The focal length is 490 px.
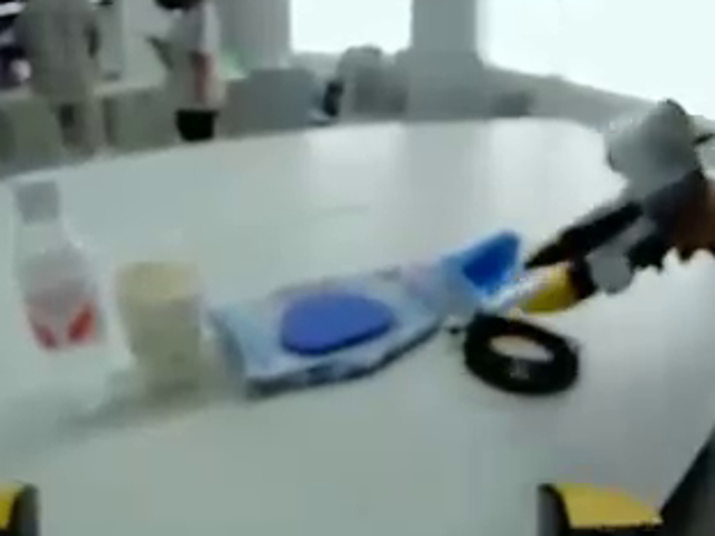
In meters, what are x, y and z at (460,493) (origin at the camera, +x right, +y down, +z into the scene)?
(0.069, 0.138, 0.279)

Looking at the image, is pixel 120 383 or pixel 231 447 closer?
pixel 231 447

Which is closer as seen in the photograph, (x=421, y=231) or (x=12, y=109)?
(x=421, y=231)

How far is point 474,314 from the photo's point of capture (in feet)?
1.50

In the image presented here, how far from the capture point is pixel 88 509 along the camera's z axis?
0.23 m

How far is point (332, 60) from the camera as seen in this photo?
163.47 inches

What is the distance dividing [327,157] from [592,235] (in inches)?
29.08

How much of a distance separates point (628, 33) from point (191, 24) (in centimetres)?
238.8

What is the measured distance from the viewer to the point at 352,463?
297 mm

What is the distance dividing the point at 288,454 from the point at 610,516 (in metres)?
0.24

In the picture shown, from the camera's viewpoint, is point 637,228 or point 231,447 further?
point 637,228

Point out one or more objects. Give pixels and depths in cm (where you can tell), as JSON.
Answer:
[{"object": "black cable coil", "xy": [520, 355]}, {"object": "clear bottle", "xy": [56, 272]}, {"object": "pale cup", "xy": [162, 316], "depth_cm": 31.5}, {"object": "blue oval lid", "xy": [320, 320], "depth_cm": 42.5}, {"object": "blue packet", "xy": [479, 261], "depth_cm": 51.4}]

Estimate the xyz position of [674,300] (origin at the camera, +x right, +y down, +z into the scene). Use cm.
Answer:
(41.3, 3.5, 53.4)

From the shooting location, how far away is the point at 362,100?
2453 mm

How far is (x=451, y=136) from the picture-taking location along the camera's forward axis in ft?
4.46

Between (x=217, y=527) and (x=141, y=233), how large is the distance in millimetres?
479

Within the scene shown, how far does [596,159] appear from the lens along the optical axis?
1292 millimetres

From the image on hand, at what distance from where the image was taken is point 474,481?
0.943ft
